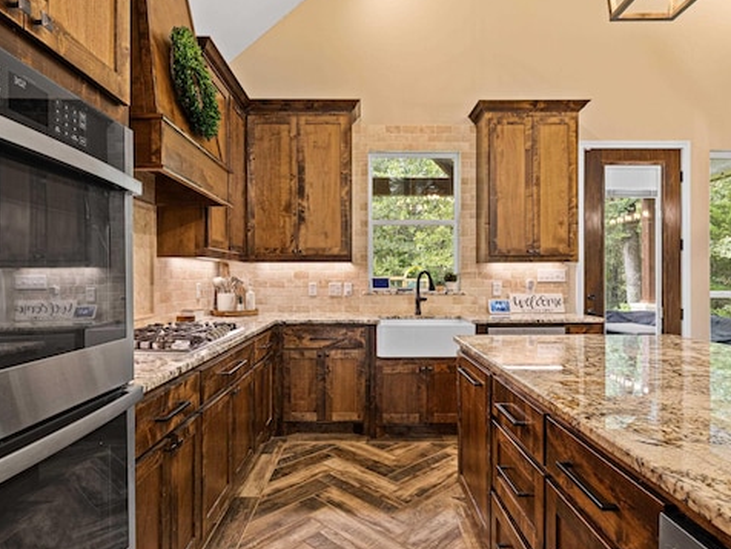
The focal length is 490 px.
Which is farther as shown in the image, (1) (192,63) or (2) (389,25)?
(2) (389,25)

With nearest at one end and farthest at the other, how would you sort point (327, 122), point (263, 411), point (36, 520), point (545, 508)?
point (36, 520)
point (545, 508)
point (263, 411)
point (327, 122)

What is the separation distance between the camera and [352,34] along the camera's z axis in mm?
4462

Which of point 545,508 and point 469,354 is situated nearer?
point 545,508

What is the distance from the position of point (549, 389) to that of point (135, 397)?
3.64 feet

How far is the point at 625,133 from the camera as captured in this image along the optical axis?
14.7 ft

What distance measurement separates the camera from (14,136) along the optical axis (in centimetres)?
80

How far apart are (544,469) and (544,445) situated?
0.07m

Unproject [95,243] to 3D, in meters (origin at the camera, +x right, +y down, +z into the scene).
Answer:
(-0.61, -0.07, 1.11)

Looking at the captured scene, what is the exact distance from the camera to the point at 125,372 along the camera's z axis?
4.01 feet

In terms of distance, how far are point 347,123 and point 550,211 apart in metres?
1.83

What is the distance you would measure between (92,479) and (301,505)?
1781 millimetres

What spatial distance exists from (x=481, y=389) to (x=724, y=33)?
458cm

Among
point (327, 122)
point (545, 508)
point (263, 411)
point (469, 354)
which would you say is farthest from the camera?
point (327, 122)

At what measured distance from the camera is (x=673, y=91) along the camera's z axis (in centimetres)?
451

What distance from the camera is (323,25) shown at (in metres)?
4.44

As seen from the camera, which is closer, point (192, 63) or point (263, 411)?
point (192, 63)

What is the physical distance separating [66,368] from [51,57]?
660mm

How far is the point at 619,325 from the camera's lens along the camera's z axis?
452 cm

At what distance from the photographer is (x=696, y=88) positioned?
451cm

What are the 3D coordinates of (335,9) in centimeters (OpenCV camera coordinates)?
(-27, -238, 445)

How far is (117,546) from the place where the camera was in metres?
1.20

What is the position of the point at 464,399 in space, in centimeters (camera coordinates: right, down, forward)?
(50, 63, 247)
